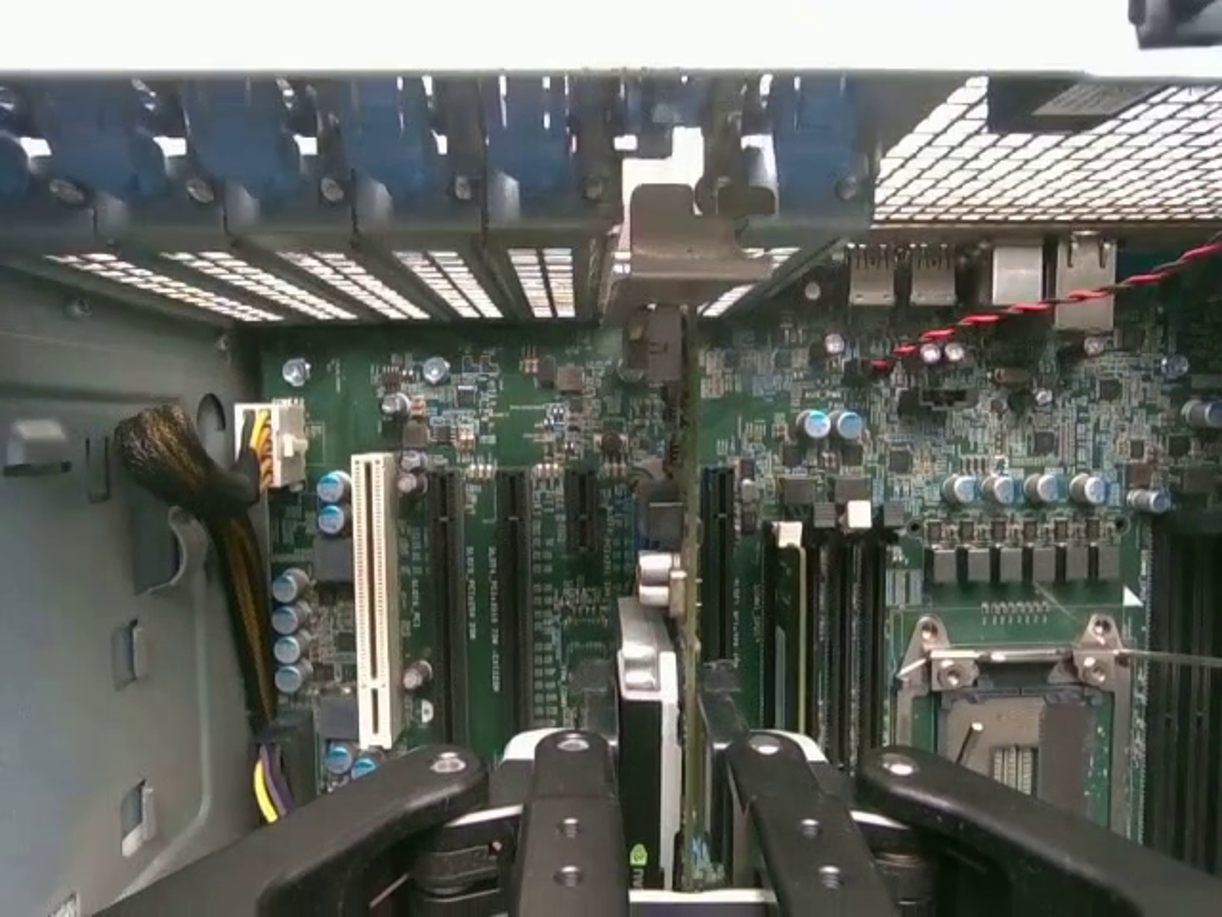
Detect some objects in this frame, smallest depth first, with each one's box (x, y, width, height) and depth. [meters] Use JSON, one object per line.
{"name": "black cable bundle", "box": [115, 405, 162, 327], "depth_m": 0.158}
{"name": "green motherboard", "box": [260, 292, 962, 543], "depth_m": 0.234}

